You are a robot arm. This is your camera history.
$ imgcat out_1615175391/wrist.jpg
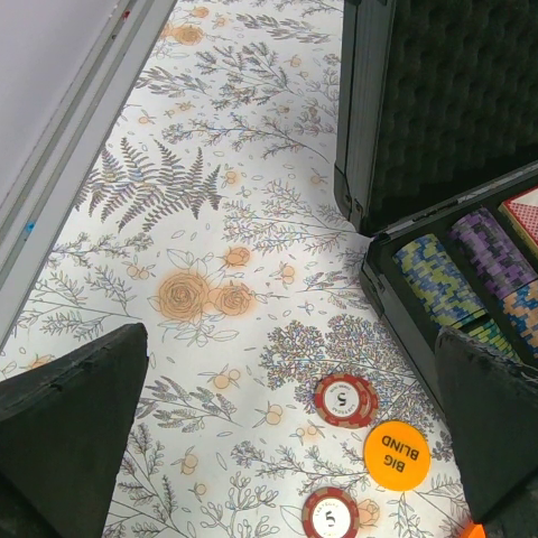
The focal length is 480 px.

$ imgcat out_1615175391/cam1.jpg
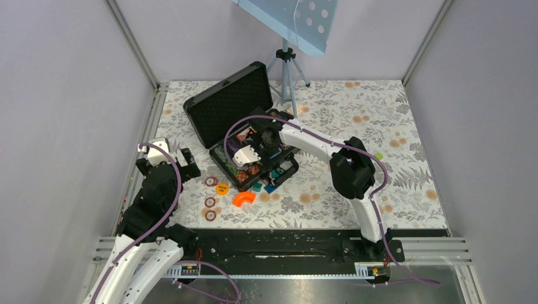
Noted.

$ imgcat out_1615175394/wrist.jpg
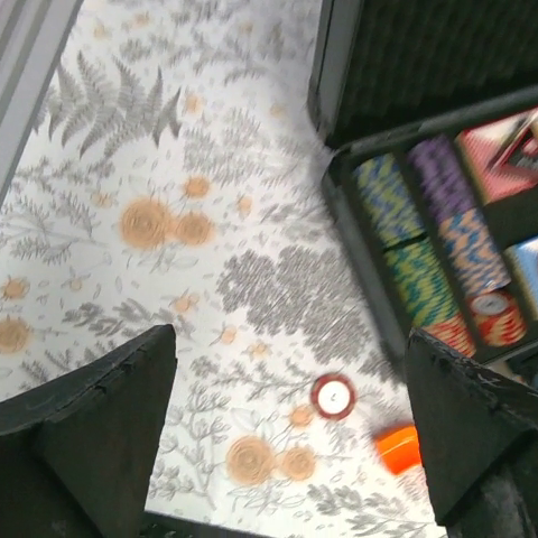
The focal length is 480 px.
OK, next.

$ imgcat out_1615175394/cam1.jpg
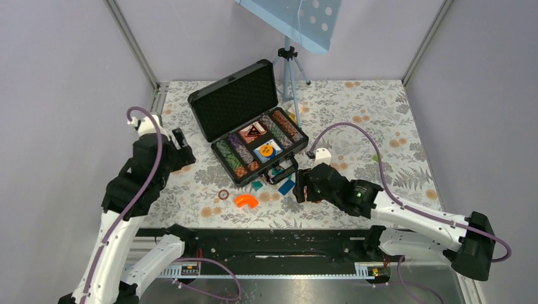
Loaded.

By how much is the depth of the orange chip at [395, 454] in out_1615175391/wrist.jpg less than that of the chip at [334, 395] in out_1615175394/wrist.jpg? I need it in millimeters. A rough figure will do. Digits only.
67

